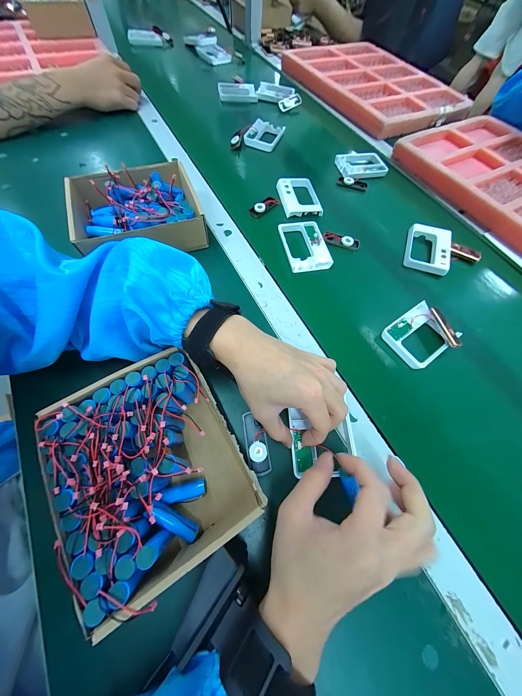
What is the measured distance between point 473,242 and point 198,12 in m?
1.438

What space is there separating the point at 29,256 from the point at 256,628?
1.156 ft

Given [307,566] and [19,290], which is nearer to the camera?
[307,566]

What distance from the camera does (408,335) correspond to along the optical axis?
310mm

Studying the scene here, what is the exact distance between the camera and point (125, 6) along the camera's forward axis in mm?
1198

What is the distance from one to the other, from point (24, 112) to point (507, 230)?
0.905 meters

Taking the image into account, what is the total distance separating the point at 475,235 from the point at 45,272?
26.12 inches

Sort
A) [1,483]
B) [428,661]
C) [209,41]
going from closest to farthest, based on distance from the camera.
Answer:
[428,661] < [1,483] < [209,41]

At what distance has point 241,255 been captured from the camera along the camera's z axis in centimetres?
35.2

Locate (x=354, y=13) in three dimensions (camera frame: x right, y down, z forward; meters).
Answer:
(0.348, -1.239, 0.835)

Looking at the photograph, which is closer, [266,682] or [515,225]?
[266,682]

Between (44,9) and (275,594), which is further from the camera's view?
(44,9)

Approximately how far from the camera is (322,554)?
0.488 feet

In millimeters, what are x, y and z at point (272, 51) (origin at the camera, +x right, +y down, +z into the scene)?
(39, -956, 728)

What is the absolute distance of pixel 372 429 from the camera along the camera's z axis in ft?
0.850

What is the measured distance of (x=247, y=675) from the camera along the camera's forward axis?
133mm

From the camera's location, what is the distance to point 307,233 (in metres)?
0.388

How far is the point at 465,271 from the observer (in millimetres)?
383

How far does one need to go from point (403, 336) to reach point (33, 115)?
2.509ft

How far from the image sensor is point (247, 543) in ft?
0.676

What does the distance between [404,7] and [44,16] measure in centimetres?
105.2

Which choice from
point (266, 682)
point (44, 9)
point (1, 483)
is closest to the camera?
point (266, 682)

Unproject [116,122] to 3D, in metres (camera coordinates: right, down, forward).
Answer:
(-0.312, -0.486, 0.486)
